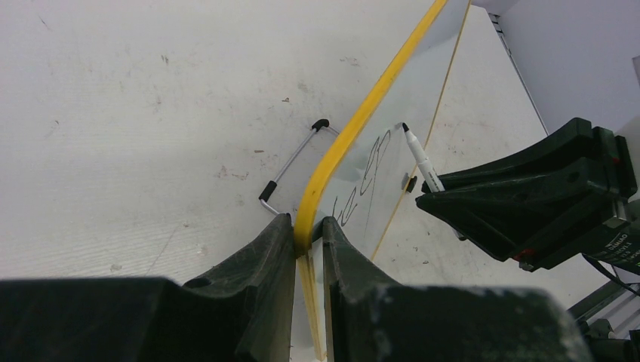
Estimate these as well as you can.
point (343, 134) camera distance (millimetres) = 138
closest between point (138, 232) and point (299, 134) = point (138, 232)
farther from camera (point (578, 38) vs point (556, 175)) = point (578, 38)
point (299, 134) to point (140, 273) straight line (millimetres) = 247
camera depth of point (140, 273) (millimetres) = 304
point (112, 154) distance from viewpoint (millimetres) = 327
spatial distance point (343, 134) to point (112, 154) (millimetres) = 289
